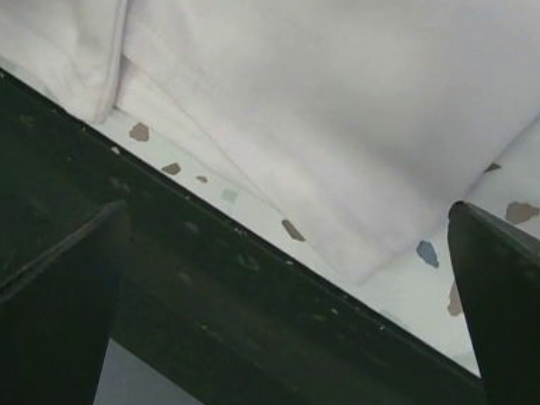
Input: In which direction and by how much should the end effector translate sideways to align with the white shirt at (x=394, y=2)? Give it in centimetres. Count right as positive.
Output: 3.3
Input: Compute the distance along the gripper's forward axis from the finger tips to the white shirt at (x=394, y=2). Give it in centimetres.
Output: 6.5
